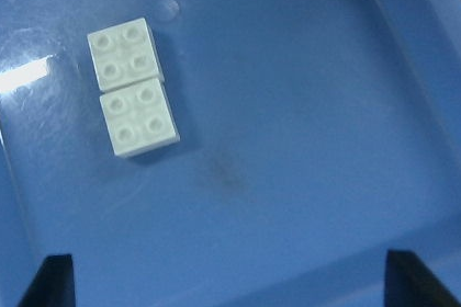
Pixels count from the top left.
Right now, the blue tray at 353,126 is 5.1 inches from the gripper tips.
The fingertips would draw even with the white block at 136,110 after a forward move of 4.0 inches.
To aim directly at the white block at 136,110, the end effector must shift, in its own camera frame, up.
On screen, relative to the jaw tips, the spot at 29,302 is lower.
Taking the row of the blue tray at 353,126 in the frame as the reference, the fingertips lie below it.
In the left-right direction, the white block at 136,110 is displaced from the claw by 1.5 inches left.
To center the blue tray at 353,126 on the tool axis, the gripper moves 2.9 inches right and 0.9 inches up.
